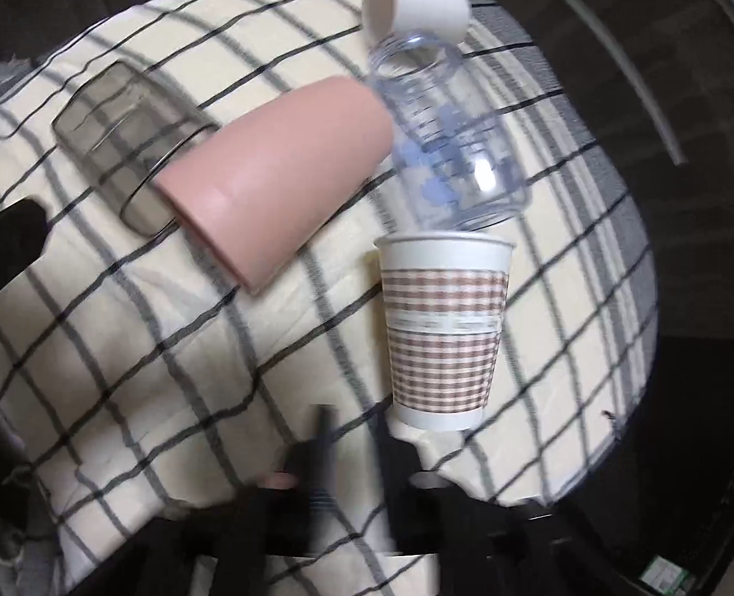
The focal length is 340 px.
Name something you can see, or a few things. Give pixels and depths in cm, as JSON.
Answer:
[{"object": "brown-and-white checked paper cup", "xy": [442, 328], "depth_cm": 15.1}]

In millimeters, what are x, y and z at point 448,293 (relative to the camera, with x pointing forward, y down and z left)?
(147, -2, -36)

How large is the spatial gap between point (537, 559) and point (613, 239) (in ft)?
1.025

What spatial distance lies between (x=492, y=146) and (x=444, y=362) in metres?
0.116

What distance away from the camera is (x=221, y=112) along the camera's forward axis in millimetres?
184

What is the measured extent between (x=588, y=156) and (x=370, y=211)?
0.238 metres

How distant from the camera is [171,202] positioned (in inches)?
4.70

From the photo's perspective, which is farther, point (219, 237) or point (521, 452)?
point (521, 452)

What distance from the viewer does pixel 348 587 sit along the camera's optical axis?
0.182 m

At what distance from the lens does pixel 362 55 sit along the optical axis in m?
0.211

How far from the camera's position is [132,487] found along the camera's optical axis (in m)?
0.153

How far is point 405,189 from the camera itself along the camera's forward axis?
20.9 cm

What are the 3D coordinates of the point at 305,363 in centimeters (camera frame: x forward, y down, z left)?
(18.9, 3.7, 3.5)

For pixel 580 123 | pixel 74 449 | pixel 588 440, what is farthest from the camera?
pixel 580 123

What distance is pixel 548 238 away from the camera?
0.781 ft

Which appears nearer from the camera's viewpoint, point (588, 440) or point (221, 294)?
point (221, 294)

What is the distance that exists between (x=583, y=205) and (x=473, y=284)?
0.645ft

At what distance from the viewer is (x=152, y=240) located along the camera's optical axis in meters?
0.170
